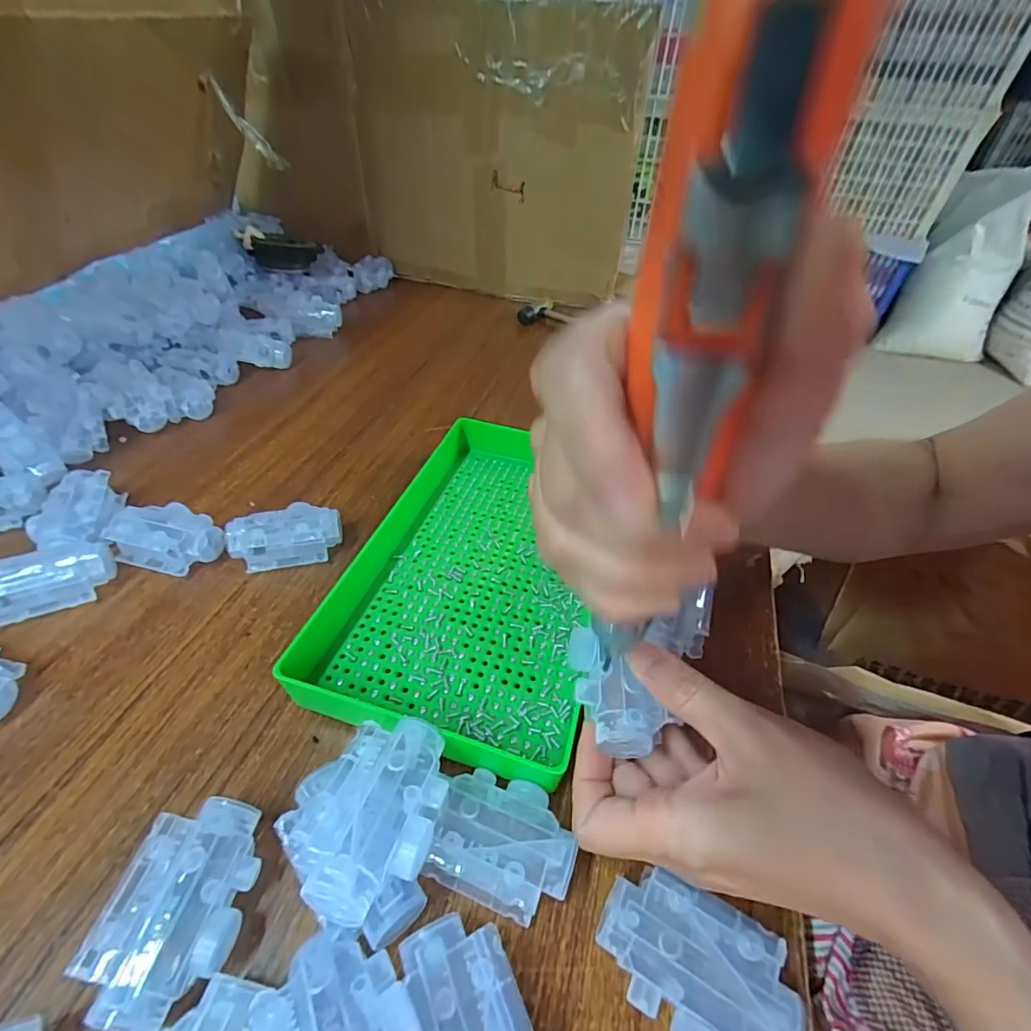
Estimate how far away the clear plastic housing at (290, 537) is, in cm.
33.9
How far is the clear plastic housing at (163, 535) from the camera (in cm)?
33.7
